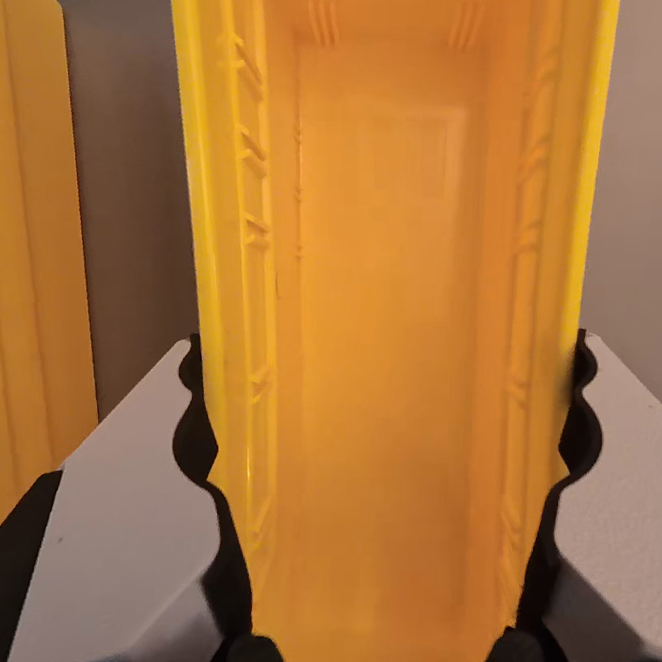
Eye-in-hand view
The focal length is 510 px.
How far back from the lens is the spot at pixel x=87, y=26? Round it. roughly 0.26m
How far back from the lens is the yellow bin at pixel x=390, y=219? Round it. roughly 0.21m
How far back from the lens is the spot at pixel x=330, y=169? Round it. roughly 0.21m
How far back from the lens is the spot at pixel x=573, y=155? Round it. roughly 0.12m
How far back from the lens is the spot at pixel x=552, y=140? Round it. roughly 0.14m
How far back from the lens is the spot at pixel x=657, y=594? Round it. roughly 0.06m
